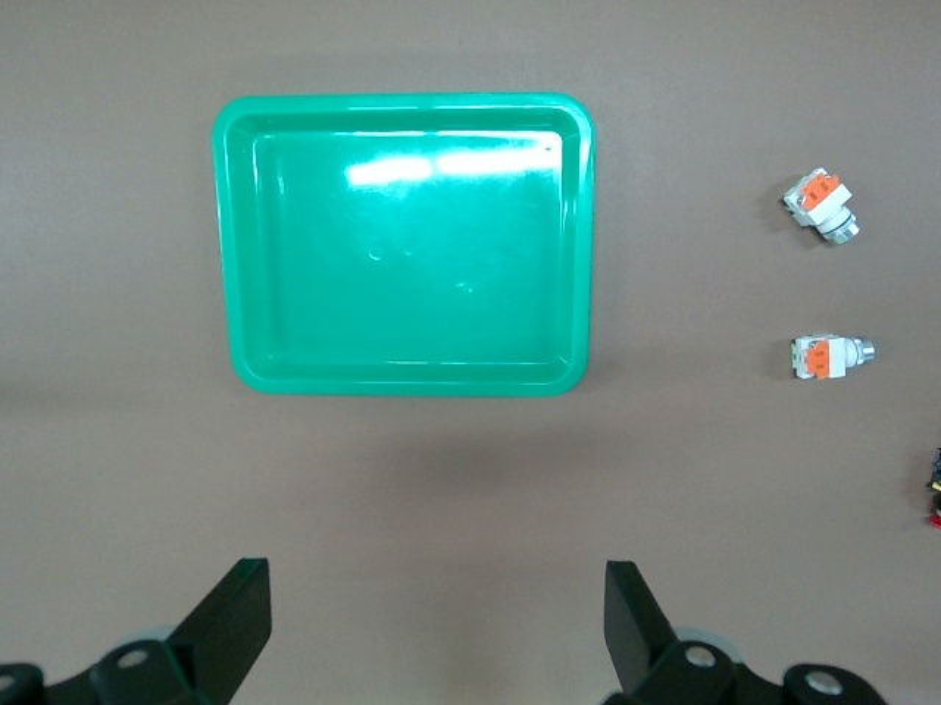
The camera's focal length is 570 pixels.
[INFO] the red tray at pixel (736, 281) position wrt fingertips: not in view
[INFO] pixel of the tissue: no tissue in this image
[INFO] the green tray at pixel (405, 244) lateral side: left
